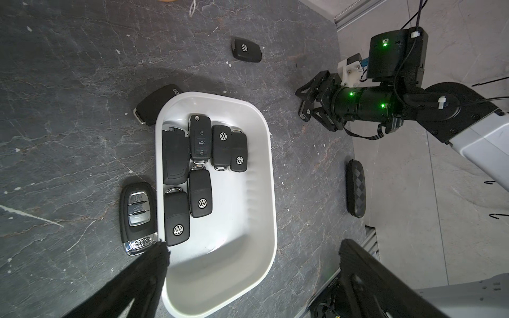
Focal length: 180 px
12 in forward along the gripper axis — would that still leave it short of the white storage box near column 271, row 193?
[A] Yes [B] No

B

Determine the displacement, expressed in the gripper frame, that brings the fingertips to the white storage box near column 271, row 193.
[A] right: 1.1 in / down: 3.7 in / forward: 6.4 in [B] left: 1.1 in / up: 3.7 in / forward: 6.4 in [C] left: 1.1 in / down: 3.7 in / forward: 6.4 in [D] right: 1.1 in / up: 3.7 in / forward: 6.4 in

A

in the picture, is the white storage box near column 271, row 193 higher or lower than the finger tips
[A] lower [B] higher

B

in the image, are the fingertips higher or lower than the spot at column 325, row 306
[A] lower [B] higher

B

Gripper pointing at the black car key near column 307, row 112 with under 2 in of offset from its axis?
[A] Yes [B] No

B

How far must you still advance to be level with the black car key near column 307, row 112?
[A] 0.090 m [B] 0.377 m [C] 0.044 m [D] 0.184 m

B

